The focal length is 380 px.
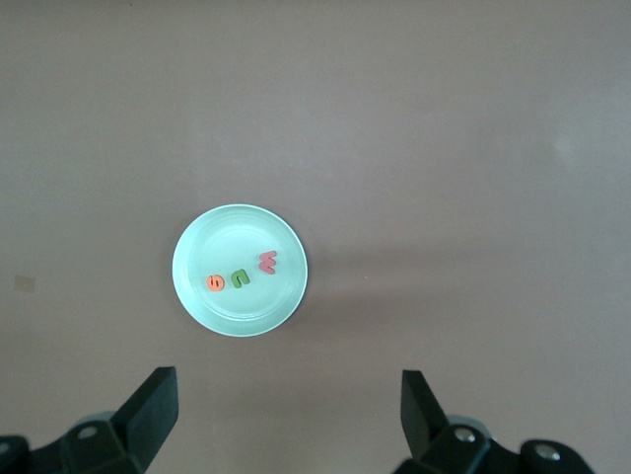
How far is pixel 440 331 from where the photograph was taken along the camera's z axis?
1.961 ft

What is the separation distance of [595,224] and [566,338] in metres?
0.183

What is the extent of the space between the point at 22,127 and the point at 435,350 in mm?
710

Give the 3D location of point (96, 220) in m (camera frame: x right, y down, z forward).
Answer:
(-0.337, -0.027, 0.575)

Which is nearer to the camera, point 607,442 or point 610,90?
point 610,90

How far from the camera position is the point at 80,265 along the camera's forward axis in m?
0.582

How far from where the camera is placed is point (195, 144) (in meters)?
0.565

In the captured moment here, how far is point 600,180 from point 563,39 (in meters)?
0.217

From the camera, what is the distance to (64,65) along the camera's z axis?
0.550m

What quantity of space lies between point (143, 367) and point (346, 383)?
0.323m

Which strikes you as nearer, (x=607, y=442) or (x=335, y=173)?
(x=335, y=173)

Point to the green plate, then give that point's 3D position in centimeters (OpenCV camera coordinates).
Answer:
(226, 310), at (-14.0, 11.0, 58.3)

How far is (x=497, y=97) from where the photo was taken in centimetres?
56.1

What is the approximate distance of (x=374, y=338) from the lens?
0.598 metres

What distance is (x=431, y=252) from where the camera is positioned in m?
0.585

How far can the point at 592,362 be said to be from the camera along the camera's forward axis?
605 millimetres

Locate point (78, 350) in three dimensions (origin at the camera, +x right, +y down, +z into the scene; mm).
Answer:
(-378, 176, 596)
